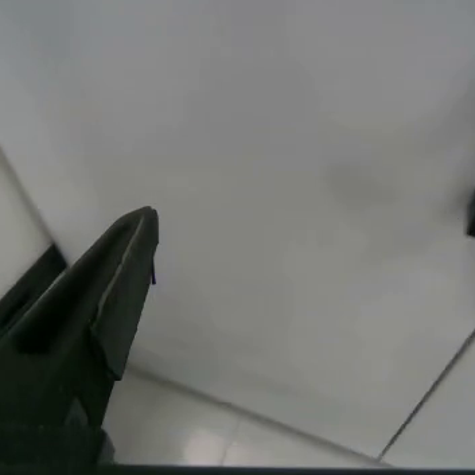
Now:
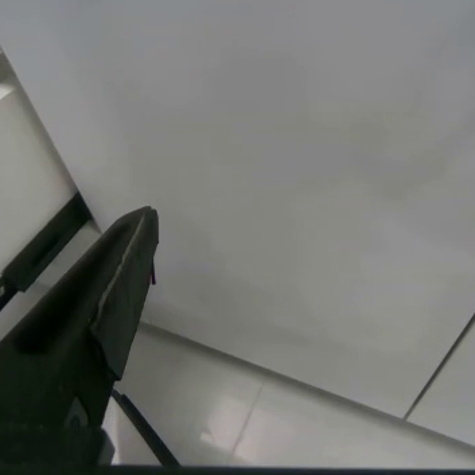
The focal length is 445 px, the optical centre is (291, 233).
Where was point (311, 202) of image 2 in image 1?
[285, 271]
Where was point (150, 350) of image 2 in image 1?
[130, 386]
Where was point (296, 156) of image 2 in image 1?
[270, 233]
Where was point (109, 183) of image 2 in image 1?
[88, 240]
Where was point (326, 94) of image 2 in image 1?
[298, 185]
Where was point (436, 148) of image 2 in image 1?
[402, 236]
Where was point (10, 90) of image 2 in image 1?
out of view
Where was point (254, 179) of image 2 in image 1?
[231, 248]
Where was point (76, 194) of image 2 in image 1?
[51, 245]
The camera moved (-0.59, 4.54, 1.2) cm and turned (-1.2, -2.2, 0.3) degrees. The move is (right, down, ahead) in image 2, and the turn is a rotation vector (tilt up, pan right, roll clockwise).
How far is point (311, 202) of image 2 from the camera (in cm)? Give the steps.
Same point in image 1: (285, 271)
Lens distortion: small
With the camera's turn undone = (285, 271) rotated by (1.2, 2.2, -0.3) degrees = (302, 262)
Parallax in y = 262 - 202 = 60 px
Pixels from centre = 262 - 233 = 29 px
Depth = (focal length * move down - pixels from centre * move ahead) / parallax = (445 * 4.54 - 29 * 1.2) / 60 = (2020.3 - 34.8) / 60 = 1985.5 / 60 = 33.1 cm
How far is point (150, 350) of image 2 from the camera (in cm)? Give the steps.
Same point in image 1: (130, 386)
Lens distortion: small
With the camera's turn undone = (130, 386) rotated by (1.2, 2.2, -0.3) degrees = (151, 375)
Parallax in y = 375 - 350 = 25 px
Pixels from centre = 375 - 233 = 142 px
Depth = (focal length * move down - pixels from centre * move ahead) / parallax = (445 * 4.54 - 142 * 1.2) / 25 = (2020.3 - 170.4) / 25 = 1849.9 / 25 = 74.0 cm
